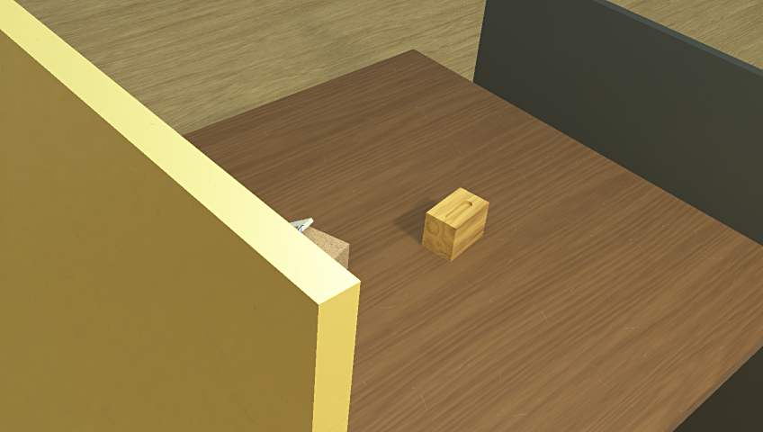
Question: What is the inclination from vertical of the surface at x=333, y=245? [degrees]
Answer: 90

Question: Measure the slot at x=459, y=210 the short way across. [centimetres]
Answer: 1.2

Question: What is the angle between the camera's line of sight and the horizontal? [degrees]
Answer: 38

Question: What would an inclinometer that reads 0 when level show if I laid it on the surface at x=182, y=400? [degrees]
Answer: 90

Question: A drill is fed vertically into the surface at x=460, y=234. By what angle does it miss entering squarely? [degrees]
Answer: 90

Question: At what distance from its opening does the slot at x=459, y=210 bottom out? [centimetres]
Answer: 0.5

